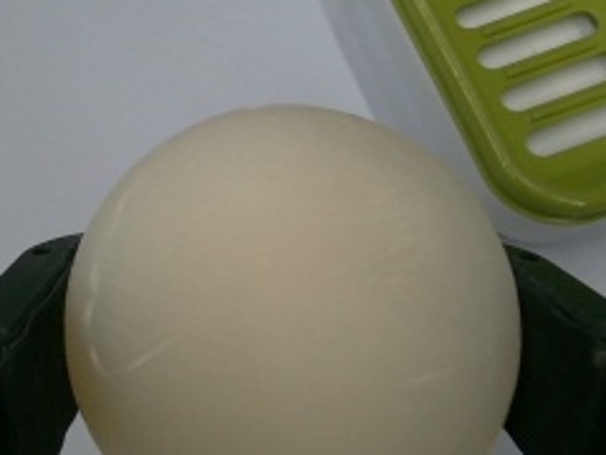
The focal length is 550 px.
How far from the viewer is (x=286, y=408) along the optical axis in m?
0.067

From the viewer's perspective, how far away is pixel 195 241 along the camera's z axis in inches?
2.74

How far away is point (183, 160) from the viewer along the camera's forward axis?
0.240 feet

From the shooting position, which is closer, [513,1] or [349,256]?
[349,256]

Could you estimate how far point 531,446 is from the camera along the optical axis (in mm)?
84

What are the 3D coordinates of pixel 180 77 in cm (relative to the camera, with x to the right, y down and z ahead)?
(-4.8, -5.8, 20.8)

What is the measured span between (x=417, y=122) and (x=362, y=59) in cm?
3.2

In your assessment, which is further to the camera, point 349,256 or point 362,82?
point 362,82

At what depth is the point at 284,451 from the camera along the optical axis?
0.066m

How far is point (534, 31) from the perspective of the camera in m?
0.202

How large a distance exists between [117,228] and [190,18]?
0.549 feet

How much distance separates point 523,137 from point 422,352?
0.138 metres

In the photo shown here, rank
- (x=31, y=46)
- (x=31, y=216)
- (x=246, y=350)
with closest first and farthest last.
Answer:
(x=246, y=350) < (x=31, y=216) < (x=31, y=46)

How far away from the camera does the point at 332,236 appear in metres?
0.070

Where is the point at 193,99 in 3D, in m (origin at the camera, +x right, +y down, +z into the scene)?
(-0.042, -0.049, 0.205)

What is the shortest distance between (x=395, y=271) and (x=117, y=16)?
7.58 inches

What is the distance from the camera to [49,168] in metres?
0.196

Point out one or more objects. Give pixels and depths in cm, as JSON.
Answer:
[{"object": "green soap dish", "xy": [597, 64], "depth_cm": 20.0}, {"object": "cream round soap", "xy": [294, 314], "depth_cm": 6.8}]
